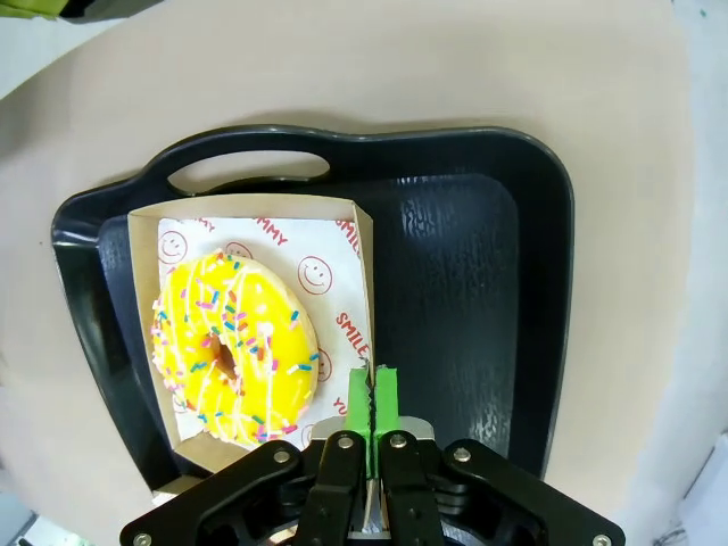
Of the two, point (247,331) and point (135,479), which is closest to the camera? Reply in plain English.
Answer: Out of point (247,331) and point (135,479), closest to the camera is point (247,331).
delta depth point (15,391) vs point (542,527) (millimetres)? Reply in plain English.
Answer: With point (542,527) set to zero depth, point (15,391) sits at 260 millimetres.
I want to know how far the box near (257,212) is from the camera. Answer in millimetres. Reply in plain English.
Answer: The box near (257,212) has a depth from the camera of 175 millimetres.
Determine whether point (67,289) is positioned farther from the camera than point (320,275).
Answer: yes
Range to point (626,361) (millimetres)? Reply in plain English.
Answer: The distance between the camera and point (626,361) comes out to 196 millimetres.
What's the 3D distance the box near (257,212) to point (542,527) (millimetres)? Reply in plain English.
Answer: In the real scene, the box near (257,212) and point (542,527) are separated by 158 millimetres, point to point.
